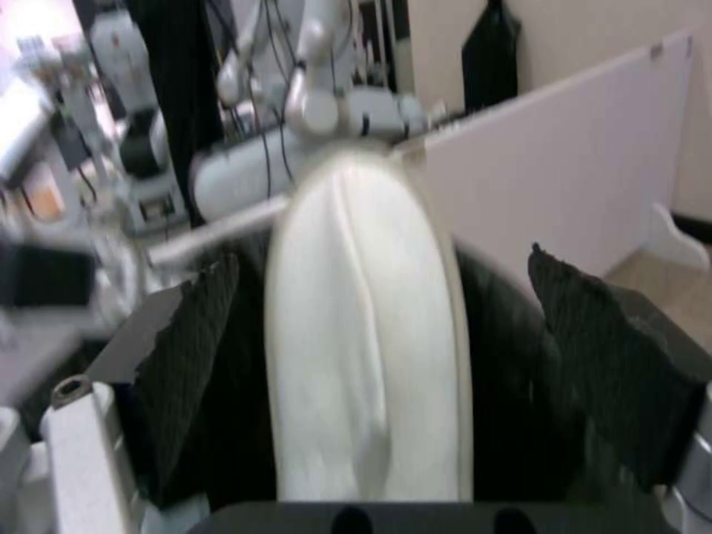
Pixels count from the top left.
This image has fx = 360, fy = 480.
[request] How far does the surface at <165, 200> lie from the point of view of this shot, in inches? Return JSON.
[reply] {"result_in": 74.5}
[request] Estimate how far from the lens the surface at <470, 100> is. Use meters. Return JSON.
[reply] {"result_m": 1.510}
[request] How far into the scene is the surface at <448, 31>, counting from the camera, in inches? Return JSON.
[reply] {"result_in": 63.6}
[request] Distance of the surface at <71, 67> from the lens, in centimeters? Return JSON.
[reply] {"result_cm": 191.6}
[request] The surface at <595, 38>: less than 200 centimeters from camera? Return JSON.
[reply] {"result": true}
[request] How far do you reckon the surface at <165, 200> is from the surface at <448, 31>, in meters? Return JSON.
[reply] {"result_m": 1.534}
